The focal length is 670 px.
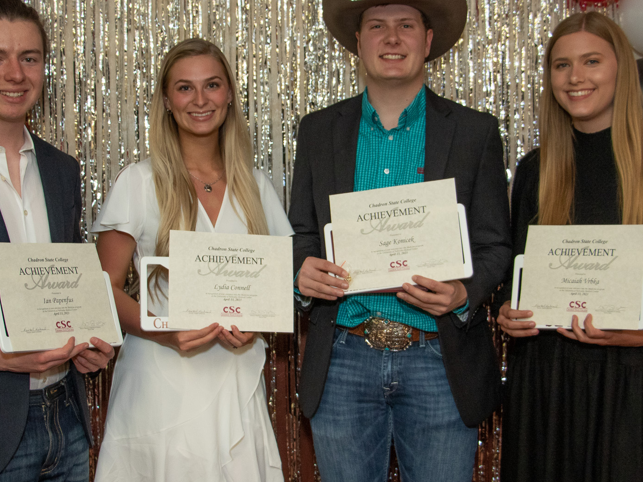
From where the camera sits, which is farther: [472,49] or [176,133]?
[472,49]

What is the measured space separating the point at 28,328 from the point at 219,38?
139 cm

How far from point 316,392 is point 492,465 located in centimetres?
100

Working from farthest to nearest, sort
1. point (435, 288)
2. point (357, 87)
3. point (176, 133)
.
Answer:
point (357, 87), point (176, 133), point (435, 288)

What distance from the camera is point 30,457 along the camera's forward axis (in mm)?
1523

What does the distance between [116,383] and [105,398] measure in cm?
67

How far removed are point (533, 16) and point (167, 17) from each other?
133 centimetres

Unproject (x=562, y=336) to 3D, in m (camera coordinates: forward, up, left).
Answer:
(1.80, -0.25, -0.64)

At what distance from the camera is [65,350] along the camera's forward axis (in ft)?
4.82

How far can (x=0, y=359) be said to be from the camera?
1439 millimetres

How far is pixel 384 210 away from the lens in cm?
168

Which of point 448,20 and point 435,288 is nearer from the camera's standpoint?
point 435,288

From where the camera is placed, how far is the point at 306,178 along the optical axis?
77.8 inches

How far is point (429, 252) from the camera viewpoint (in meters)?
1.66

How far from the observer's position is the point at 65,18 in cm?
239

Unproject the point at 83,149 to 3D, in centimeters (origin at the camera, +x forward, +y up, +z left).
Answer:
(240, 33, 86)

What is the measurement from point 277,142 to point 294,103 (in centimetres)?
15

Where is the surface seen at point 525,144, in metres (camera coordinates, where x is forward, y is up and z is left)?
(2.53, 0.36, -0.75)

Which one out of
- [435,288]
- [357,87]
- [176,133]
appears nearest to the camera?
[435,288]

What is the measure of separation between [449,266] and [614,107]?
650mm

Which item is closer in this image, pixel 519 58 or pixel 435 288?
pixel 435 288

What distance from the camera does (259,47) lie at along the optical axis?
2.45m

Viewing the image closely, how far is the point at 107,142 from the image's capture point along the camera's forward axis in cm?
241
